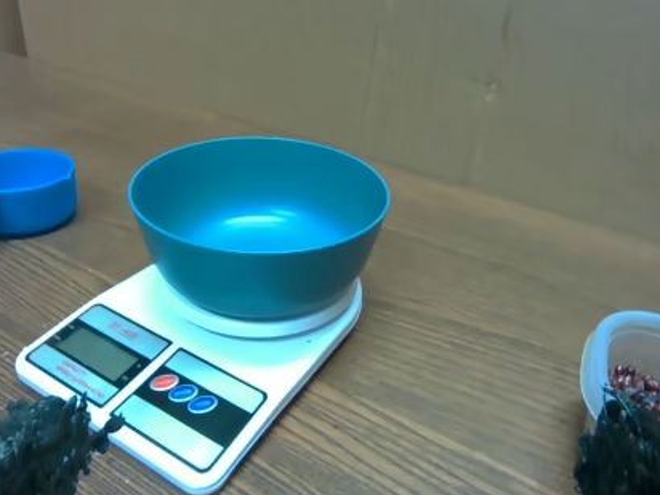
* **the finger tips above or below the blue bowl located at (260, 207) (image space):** below
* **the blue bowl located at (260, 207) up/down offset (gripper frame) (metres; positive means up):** -0.08
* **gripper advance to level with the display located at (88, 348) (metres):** 0.18
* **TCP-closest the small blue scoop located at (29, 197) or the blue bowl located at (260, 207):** blue bowl
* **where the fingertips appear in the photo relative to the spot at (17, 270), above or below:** below
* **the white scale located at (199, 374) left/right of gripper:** left
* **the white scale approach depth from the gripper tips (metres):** 0.17
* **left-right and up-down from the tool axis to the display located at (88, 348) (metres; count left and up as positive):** (0.16, -0.12)
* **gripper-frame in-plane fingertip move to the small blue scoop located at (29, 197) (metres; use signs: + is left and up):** (0.26, -0.08)
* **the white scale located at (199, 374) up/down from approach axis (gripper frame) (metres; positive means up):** -0.13
